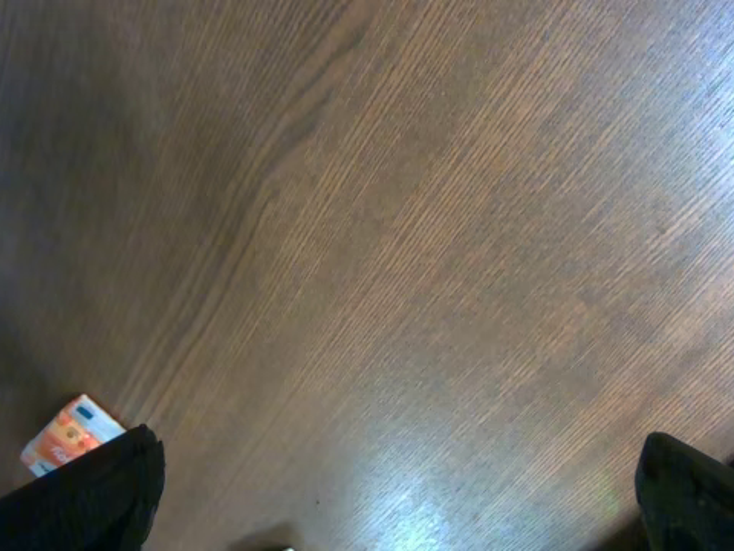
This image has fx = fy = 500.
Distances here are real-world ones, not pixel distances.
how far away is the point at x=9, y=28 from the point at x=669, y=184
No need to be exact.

36 cm.

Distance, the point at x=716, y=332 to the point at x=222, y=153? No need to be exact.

29 cm.

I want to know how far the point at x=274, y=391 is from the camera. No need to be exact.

34 cm.

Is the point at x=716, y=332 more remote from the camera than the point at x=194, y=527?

No.

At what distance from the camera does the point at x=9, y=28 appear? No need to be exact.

28 cm.

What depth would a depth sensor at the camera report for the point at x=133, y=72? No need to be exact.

28 cm.

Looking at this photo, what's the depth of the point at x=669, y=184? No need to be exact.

24 cm.

